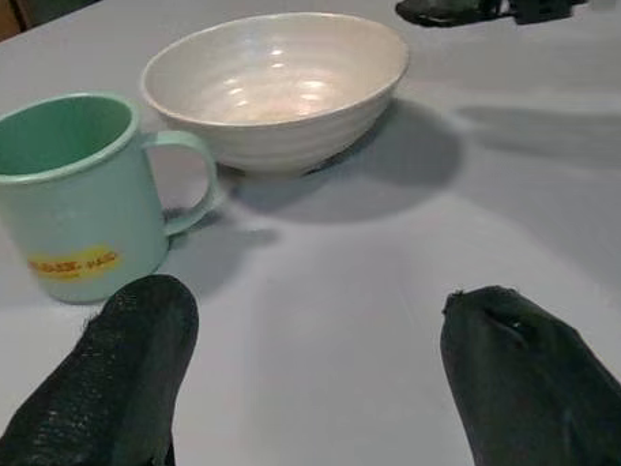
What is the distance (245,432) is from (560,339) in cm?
16.3

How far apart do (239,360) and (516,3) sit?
22.3 centimetres

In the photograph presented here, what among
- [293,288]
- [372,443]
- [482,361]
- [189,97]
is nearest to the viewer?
[482,361]

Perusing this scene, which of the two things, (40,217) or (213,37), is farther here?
(213,37)

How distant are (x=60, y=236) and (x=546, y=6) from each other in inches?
10.09

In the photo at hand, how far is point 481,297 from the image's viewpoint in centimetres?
9.1

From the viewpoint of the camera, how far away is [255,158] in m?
0.308

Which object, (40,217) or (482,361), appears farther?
(40,217)

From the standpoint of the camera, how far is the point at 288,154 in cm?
30.8

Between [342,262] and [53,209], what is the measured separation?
141 millimetres

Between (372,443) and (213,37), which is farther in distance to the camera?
(213,37)

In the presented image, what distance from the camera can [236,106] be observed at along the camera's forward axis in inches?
15.48

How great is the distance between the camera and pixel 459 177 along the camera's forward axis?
33.7cm

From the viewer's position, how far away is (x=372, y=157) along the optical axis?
0.361 metres

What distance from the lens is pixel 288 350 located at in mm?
244

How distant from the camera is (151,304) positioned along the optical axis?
0.267 ft

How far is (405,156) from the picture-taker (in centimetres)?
35.9

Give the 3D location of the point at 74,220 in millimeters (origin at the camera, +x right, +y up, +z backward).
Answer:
(-104, 6, -237)

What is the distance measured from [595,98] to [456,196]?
149 millimetres

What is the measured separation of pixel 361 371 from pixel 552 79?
0.966 feet

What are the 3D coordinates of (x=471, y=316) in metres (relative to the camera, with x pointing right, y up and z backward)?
(0.026, -0.014, -0.090)

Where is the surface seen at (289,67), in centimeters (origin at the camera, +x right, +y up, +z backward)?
(-1.6, 11.8, -40.1)

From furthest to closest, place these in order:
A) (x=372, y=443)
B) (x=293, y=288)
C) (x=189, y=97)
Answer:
1. (x=189, y=97)
2. (x=293, y=288)
3. (x=372, y=443)
